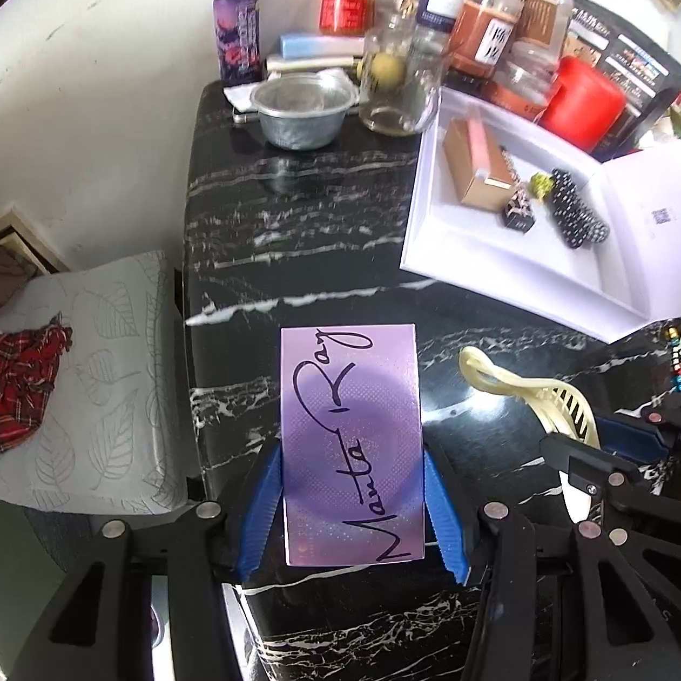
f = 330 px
<question>Tell me how wide the purple box at (x=351, y=424) is.
a) 0.049 m
b) 0.027 m
c) 0.009 m
d) 0.015 m</question>
<answer>a</answer>
<question>Work out whether the purple box at (x=351, y=424) or the white box at (x=492, y=256) is the more distant one.
a) the purple box
b) the white box</question>
<answer>b</answer>
